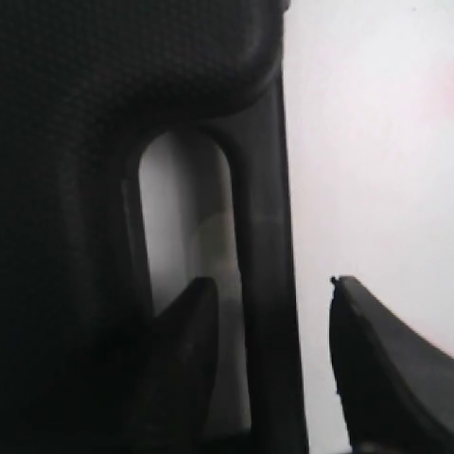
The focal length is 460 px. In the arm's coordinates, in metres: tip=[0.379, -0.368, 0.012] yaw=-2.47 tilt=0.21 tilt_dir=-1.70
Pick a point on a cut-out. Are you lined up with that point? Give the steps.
Cut-out: at (183, 209)
Spot straight below the gripper: (278, 330)
Offset right in the picture ≈ -0.024 m
Offset up in the picture ≈ 0.025 m
Picture right, in the arm's axes = (cos(yaw), sin(yaw)) = (cos(-2.47), sin(-2.47)) = (-0.783, -0.622)
Picture up, in the arm's axes = (-sin(yaw), cos(yaw)) = (0.622, -0.783)
Move = offset right · picture right + offset up · picture up = -0.024 · (-0.783, -0.622) + 0.025 · (0.622, -0.783) = (0.034, -0.005) m
Target = tip + move = (0.379, -0.368) + (0.034, -0.005) = (0.413, -0.373) m
Length of the move = √(0.034² + (-0.005)²) = 0.034 m
Lined up (within 0.02 m)? 0.034 ≥ 0.02, so no
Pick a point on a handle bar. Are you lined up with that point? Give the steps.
Handle bar: at (262, 189)
Spot straight below the gripper: (278, 330)
Offset right in the picture ≈ -0.004 m
Offset up in the picture ≈ 0.038 m
Picture right, in the arm's axes = (cos(yaw), sin(yaw)) = (cos(-2.47), sin(-2.47)) = (-0.783, -0.622)
Picture up, in the arm's axes = (-sin(yaw), cos(yaw)) = (0.622, -0.783)
Move = offset right · picture right + offset up · picture up = -0.004 · (-0.783, -0.622) + 0.038 · (0.622, -0.783) = (0.027, -0.027) m
Target = tip + move = (0.379, -0.368) + (0.027, -0.027) = (0.406, -0.395) m
Length of the move = √(0.027² + (-0.027)²) = 0.038 m
Lined up (within 0.02 m)? 0.038 ≥ 0.02, so no
